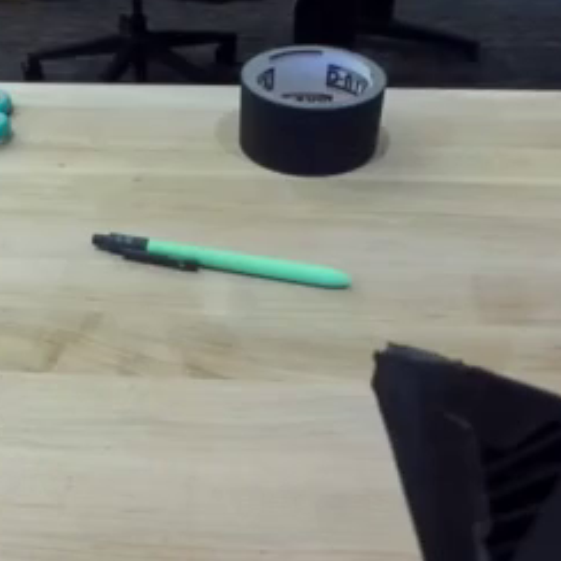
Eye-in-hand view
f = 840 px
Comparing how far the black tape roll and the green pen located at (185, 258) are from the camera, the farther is the black tape roll.
